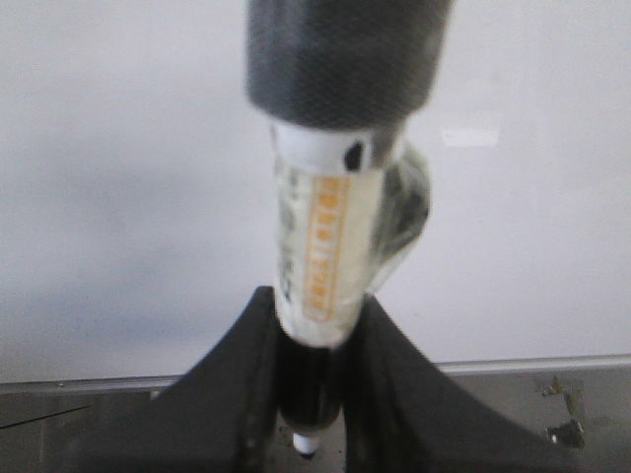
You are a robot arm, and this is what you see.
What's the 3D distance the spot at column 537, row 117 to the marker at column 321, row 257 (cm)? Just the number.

16.2

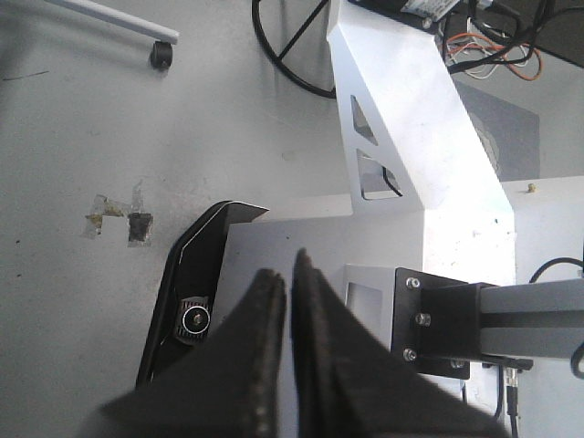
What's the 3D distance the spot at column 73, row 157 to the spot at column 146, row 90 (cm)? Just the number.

23.3

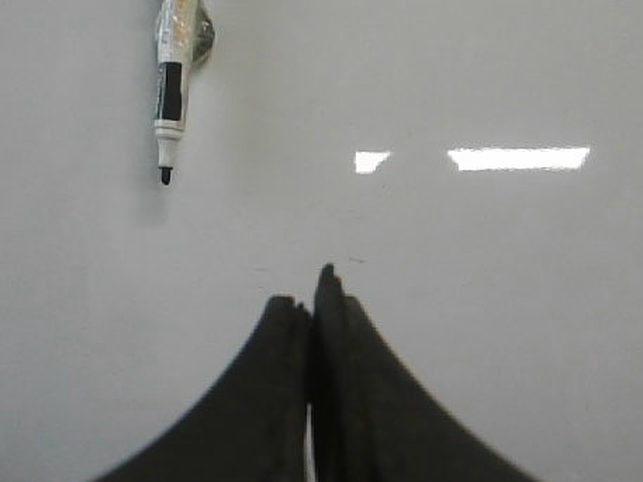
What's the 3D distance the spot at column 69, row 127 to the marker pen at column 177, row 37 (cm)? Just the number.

7.5

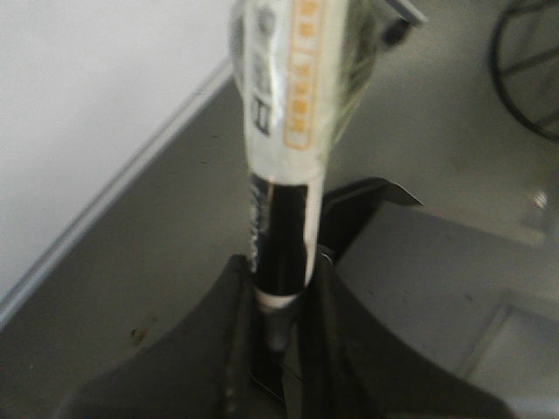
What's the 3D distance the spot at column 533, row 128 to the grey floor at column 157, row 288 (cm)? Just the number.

103.2

